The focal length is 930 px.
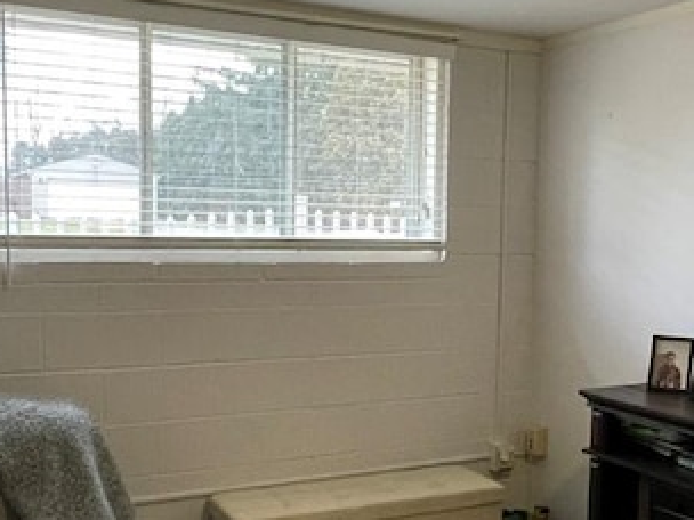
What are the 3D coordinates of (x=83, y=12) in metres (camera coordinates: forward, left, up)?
(3.23, 0.87, 0.82)

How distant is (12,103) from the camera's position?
318cm

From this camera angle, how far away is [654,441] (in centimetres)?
305

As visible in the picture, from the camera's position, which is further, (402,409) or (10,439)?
(402,409)

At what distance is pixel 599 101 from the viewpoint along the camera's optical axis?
148 inches

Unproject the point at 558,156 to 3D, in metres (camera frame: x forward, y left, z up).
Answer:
(3.99, -0.91, 0.44)

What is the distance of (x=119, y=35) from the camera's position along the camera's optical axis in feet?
10.9

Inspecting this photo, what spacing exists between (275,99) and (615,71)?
52.8 inches

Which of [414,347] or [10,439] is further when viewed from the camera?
[414,347]

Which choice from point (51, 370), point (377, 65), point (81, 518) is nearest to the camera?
point (81, 518)

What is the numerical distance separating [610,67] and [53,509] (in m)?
2.61

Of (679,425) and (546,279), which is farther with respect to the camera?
(546,279)

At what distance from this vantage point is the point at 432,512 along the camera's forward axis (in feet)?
11.3

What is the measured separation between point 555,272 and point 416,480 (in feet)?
3.60

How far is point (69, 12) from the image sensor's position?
3212 millimetres

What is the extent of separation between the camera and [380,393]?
12.4ft

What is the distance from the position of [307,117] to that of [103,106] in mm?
767

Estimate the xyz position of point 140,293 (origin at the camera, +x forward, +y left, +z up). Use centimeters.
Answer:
(333, 72, -12)

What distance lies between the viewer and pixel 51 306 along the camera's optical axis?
321 centimetres

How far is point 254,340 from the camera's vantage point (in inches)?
139

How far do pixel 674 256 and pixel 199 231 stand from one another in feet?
5.78

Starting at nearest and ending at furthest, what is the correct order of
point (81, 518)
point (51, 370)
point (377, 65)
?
point (81, 518)
point (51, 370)
point (377, 65)

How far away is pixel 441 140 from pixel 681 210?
1033 mm
